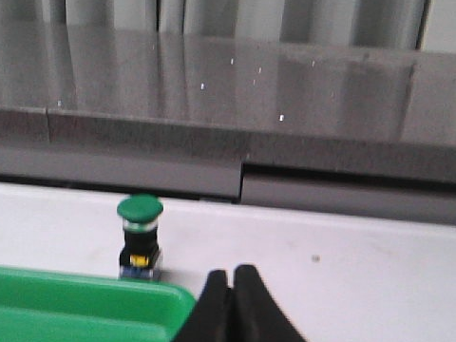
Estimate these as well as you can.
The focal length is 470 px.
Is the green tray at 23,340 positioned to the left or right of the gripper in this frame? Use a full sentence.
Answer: The lateral correction needed for the green tray at 23,340 is to the left.
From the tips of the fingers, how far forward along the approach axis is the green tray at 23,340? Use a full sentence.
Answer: The forward distance from the fingertips along the gripper's axis to the green tray at 23,340 is 18.4cm.
